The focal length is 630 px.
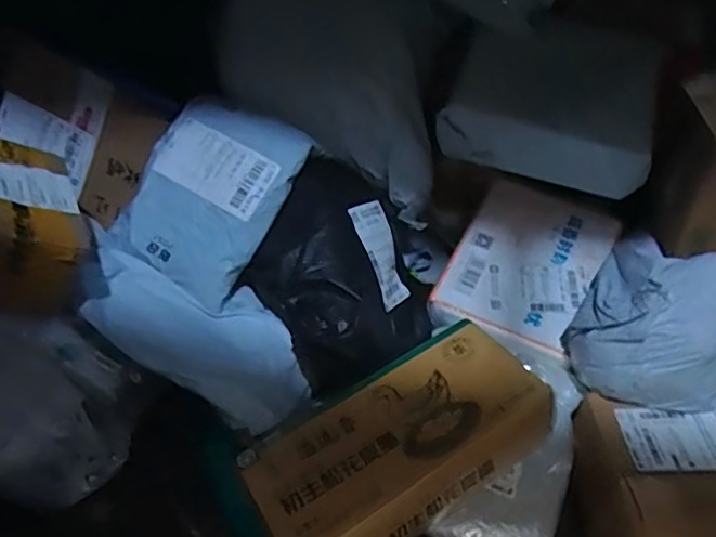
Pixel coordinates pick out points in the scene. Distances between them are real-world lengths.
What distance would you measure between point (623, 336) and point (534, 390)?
0.12 m

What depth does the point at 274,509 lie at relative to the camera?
1.800 feet

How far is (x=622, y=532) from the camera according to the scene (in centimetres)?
56.7

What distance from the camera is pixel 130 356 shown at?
2.100 feet

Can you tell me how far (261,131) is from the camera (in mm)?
732

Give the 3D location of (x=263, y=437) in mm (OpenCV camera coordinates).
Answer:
(-93, 169, 635)

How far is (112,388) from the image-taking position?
605 millimetres

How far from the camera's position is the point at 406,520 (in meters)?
0.55

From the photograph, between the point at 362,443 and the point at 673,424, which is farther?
the point at 673,424

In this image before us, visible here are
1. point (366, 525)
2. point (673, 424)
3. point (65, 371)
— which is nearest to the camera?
point (366, 525)

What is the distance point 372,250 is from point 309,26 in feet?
0.99

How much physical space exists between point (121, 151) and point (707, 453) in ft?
2.45

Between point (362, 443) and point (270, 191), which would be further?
point (270, 191)

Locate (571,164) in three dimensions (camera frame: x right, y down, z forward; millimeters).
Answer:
(255, -125, 732)

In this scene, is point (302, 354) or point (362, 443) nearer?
point (362, 443)

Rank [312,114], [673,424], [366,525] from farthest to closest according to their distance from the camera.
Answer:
[312,114] → [673,424] → [366,525]

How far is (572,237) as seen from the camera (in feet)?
2.65

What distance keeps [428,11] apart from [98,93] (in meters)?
0.42

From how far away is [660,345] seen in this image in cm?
62.2

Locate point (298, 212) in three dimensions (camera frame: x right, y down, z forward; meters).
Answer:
(-0.066, -0.062, 0.705)

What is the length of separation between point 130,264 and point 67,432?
20.3cm

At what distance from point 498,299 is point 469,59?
29.4 cm

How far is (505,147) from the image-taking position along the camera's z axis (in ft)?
2.44
